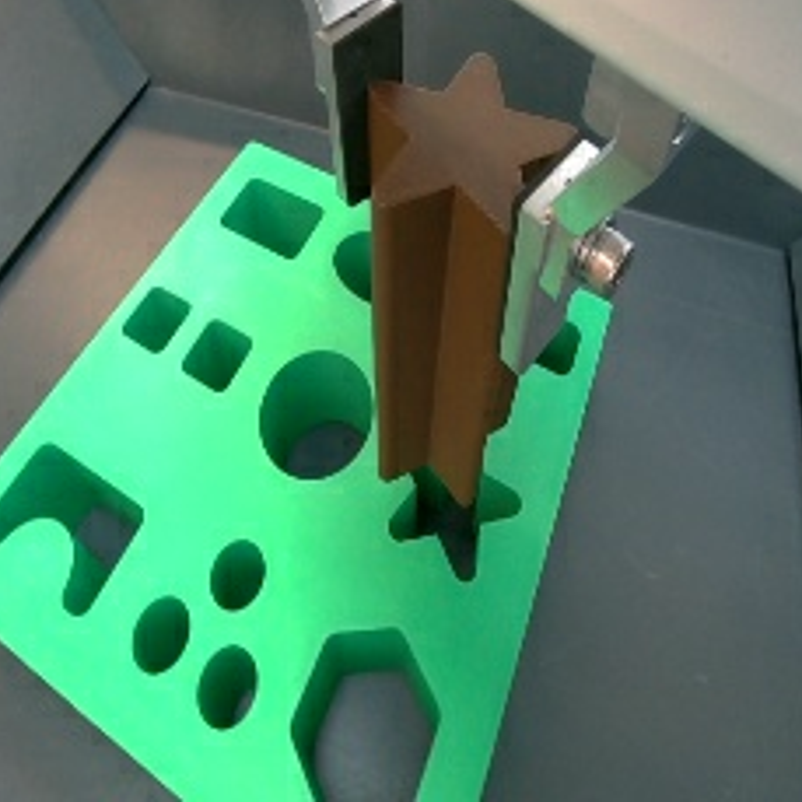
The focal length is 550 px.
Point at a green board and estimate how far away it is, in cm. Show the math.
Location: (162, 541)
Edges: (52, 394), (527, 610)
Apparent size = sqrt((527 - 52)^2 + (610 - 394)^2) = 522 px
Actual size ≈ 22.8 cm
Depth = focal length * actual size / apparent size = 550 * 22.8 / 522 = 24.0 cm
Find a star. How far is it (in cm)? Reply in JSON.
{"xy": [450, 169], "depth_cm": 13.1}
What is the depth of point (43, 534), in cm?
22.6
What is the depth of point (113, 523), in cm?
27.5
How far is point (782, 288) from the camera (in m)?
0.354
